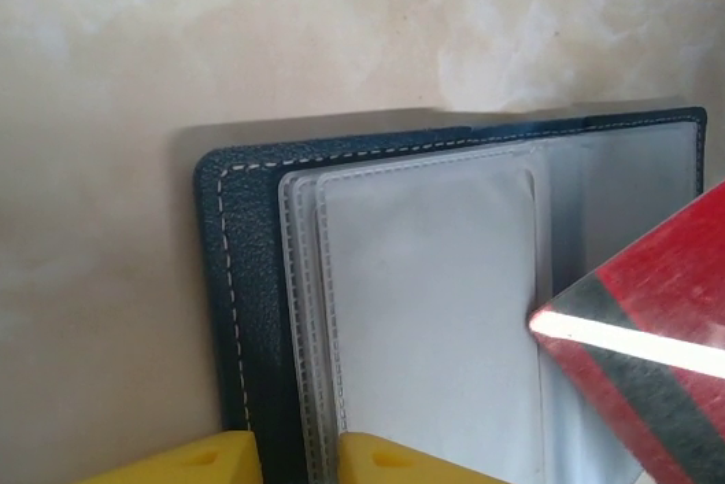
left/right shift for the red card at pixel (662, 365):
7.5 centimeters to the right.
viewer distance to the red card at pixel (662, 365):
10.9 centimeters.
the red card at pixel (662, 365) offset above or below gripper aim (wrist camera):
0.5 centimeters up.
